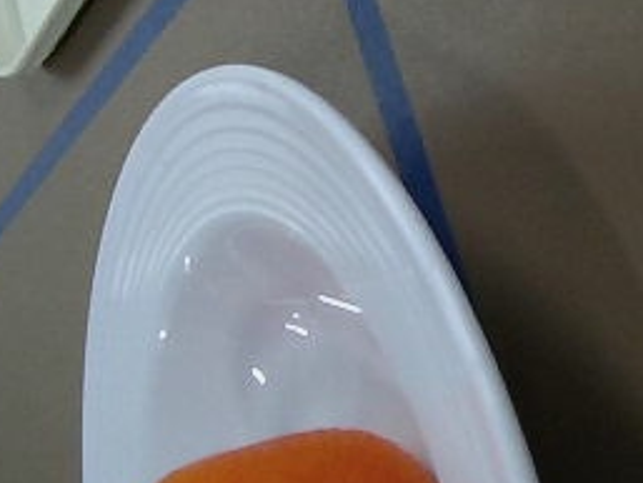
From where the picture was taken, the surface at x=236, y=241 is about 24.8 centimeters away.
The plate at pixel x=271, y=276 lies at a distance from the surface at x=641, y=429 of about 8.8 centimeters.
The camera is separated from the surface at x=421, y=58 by 23.6 centimeters.
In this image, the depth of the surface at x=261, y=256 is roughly 24.7 centimeters.
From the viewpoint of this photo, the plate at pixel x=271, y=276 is 24.9 centimeters away.
